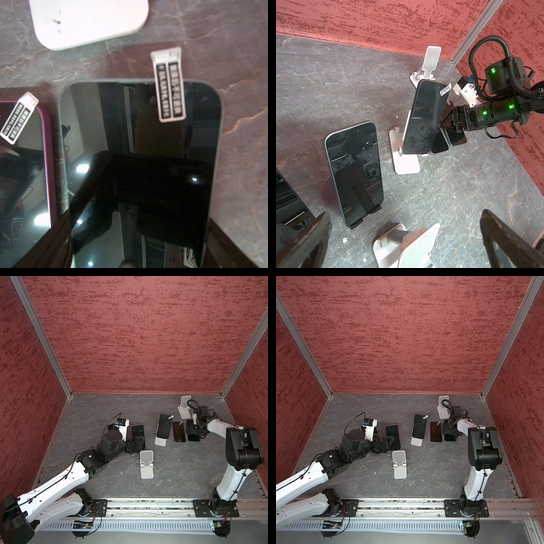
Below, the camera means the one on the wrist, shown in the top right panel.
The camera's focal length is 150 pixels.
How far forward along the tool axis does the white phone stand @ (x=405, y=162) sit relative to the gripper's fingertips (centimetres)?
22.8cm
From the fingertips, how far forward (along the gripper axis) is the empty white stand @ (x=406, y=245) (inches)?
1.5in
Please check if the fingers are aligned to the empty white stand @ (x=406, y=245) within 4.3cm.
no
